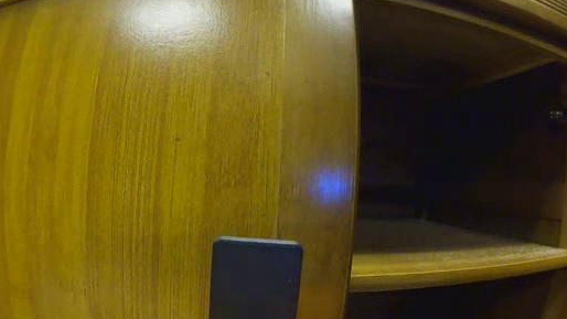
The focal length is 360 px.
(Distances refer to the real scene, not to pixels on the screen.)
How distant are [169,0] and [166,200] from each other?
0.115 m

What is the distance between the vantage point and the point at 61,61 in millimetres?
159

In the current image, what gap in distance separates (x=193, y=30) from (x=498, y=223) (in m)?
0.414

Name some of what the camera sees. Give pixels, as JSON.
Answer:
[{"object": "shelf", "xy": [458, 262]}]

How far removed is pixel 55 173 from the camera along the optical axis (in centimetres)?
15.5

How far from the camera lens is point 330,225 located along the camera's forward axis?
5.72 inches

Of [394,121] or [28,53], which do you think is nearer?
[28,53]

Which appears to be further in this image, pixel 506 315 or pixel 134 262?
pixel 506 315

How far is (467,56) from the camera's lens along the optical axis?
0.319 m

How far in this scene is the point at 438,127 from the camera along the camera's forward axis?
0.531 meters

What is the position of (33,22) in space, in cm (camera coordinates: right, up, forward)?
(-14.8, 9.9, 16.0)

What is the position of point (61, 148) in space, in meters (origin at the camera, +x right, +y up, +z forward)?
(-0.114, 0.008, 0.156)

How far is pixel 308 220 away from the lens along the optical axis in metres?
0.147

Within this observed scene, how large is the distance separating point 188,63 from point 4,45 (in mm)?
131

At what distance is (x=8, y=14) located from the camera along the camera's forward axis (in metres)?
0.161

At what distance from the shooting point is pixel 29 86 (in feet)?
0.520

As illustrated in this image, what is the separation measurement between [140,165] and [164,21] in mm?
83

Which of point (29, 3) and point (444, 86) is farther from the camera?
point (444, 86)
